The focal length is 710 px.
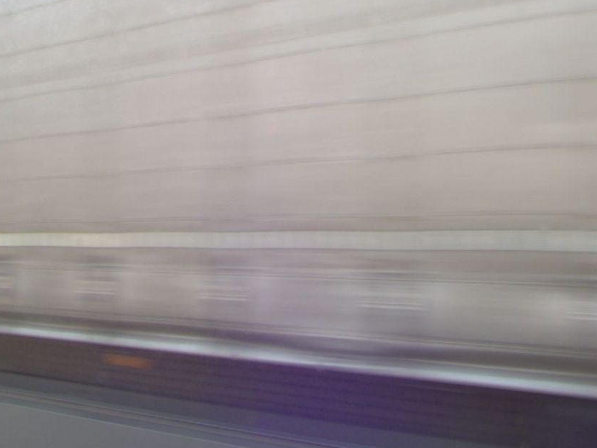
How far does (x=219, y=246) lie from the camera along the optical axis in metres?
2.15

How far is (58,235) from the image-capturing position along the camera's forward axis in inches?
99.9

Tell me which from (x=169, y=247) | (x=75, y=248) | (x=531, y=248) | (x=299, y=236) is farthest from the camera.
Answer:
(x=75, y=248)

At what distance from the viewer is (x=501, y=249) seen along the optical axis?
1.78 m

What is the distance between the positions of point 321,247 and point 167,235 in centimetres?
56

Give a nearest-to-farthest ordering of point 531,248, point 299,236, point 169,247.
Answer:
1. point 531,248
2. point 299,236
3. point 169,247

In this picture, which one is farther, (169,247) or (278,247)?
(169,247)

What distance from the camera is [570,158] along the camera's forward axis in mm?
1762

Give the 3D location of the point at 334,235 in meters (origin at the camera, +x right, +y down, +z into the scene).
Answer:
(0.10, 0.03, 2.02)

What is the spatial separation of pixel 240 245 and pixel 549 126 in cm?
91

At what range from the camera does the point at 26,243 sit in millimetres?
2599

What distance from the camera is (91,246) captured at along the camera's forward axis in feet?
8.03

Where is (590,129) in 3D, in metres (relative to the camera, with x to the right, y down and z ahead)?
(0.70, -0.22, 1.73)

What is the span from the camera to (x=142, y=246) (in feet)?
7.62

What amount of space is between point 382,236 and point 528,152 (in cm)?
43

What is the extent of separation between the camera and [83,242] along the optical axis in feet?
8.09

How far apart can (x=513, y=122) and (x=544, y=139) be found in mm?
84

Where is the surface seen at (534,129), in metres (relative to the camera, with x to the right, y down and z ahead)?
(0.59, -0.23, 1.81)

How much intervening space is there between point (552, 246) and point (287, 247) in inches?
28.3

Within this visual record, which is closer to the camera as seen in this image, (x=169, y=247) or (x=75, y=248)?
(x=169, y=247)

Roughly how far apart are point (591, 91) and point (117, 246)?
60.0 inches

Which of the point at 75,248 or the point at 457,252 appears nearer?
the point at 457,252

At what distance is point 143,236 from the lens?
237 cm
